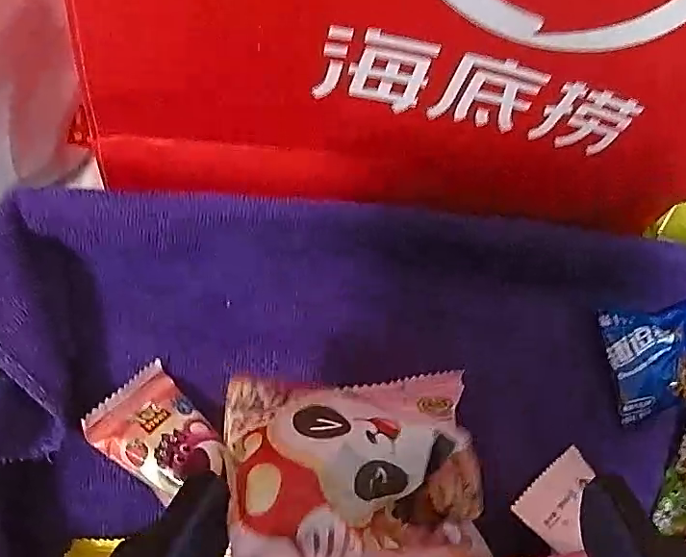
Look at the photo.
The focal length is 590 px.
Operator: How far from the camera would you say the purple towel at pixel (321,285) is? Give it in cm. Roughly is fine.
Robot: 21 centimeters
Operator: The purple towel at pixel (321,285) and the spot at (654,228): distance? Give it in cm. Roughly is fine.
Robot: 15 centimeters
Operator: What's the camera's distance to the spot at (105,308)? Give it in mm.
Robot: 189 millimeters
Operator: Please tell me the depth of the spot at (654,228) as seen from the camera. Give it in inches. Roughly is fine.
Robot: 9 inches
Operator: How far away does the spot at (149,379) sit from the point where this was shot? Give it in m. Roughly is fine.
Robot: 0.18 meters
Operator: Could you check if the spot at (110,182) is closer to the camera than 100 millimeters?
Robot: No
